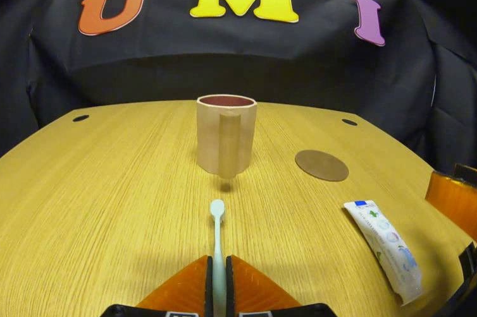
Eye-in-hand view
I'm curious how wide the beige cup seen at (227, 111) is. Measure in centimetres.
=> ~6.8 cm
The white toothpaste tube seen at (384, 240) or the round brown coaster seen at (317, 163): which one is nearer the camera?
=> the white toothpaste tube
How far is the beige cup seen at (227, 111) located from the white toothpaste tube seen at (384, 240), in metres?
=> ~0.227 m
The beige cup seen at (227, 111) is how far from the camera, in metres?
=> ~0.201 m
